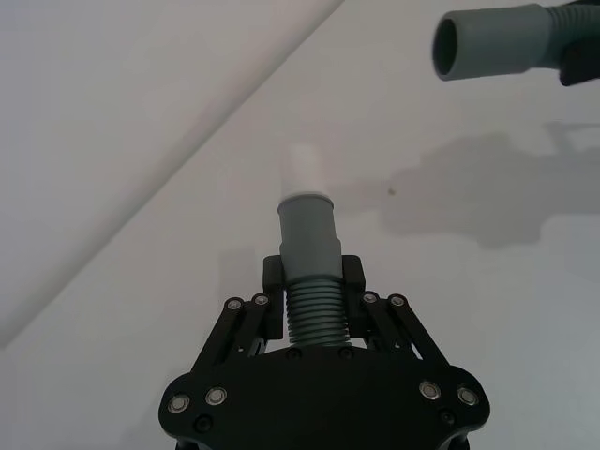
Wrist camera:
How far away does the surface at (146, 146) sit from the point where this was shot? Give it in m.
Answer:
0.254
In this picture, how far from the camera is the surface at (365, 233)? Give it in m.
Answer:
0.230
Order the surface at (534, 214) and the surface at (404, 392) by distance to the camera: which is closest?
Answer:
surface at (404, 392)
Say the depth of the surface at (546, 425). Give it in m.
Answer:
0.167
